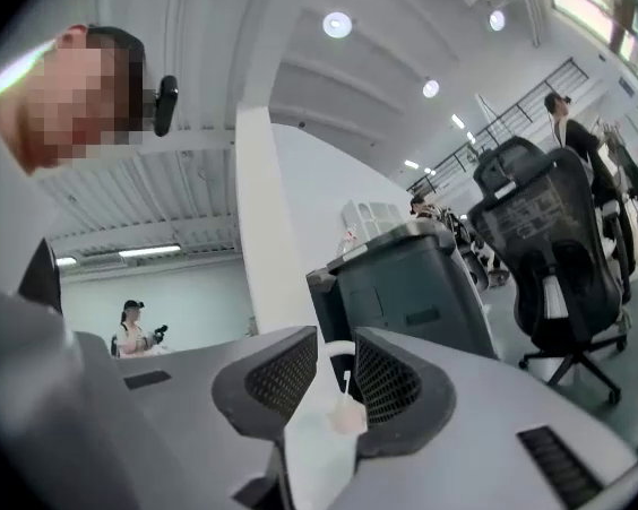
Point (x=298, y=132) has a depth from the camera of 2.59 metres.
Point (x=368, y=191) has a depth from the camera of 2.52 metres.
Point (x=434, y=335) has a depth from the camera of 0.48 metres.
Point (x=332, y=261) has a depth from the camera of 0.76 metres.
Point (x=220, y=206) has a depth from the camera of 2.57 metres.
